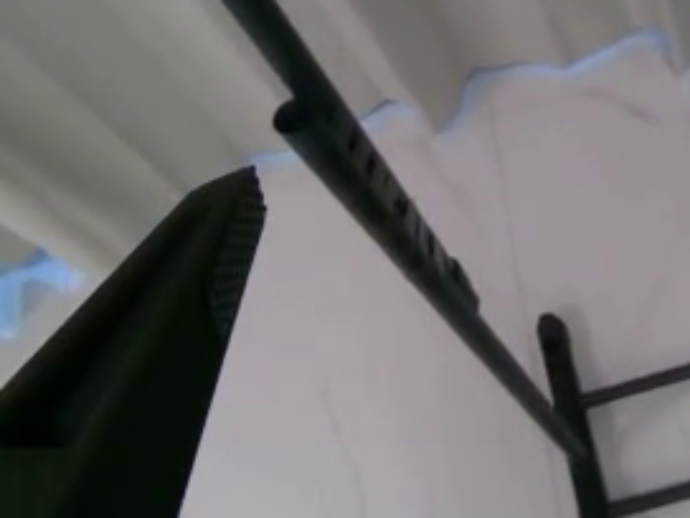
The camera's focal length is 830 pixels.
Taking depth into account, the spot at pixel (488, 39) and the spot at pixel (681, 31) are 0.31 m apart.
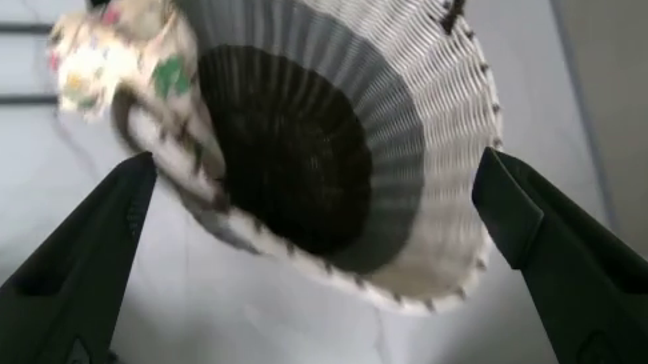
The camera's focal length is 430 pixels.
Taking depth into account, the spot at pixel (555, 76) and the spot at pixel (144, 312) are 1.09 m apart.
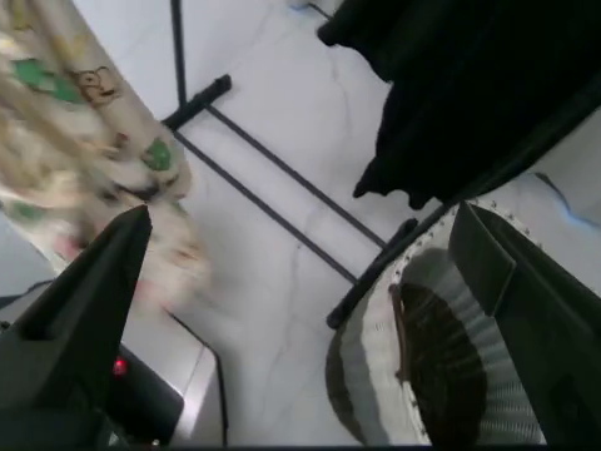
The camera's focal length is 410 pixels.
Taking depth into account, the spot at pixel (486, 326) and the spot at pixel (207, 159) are 0.81 m apart.
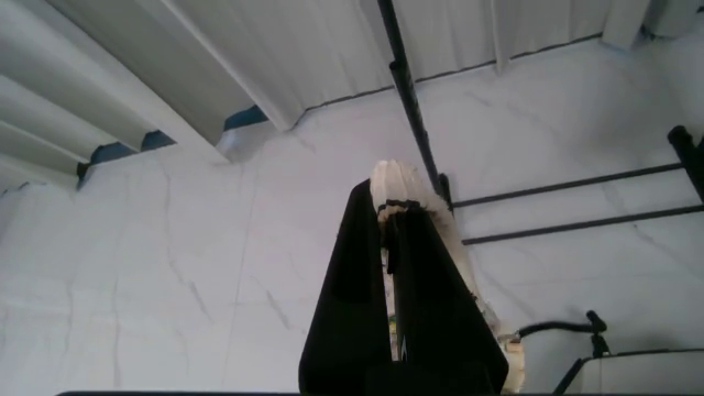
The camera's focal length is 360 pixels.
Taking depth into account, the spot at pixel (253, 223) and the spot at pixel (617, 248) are 1.26 m apart.
